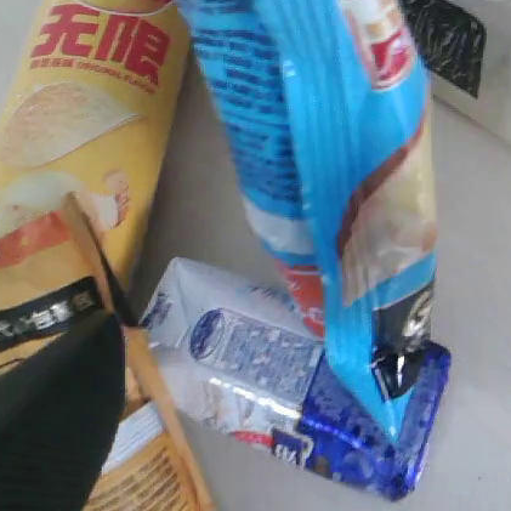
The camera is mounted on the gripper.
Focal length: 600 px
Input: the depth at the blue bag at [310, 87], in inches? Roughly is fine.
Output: 4 inches
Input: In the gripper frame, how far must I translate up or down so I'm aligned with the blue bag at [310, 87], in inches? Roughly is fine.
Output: Up 2 inches
